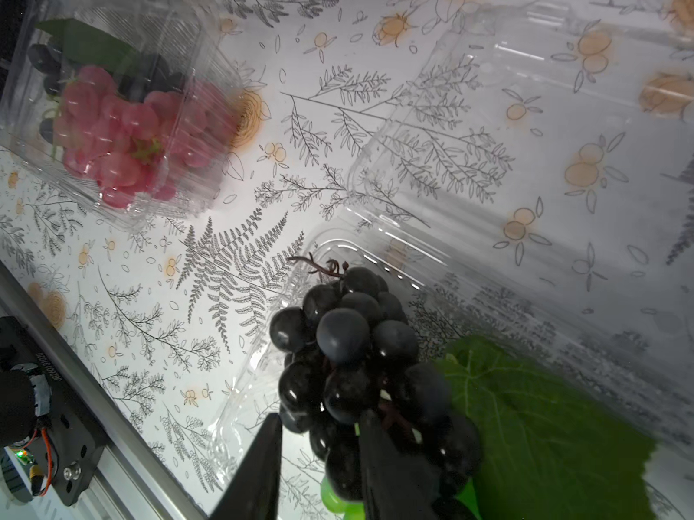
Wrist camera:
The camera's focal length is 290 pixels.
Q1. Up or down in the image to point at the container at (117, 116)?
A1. up

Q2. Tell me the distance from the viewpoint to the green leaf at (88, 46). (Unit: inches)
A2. 7.8 in

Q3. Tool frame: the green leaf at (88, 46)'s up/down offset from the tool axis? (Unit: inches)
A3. up 4.8 in

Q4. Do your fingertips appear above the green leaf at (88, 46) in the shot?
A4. no

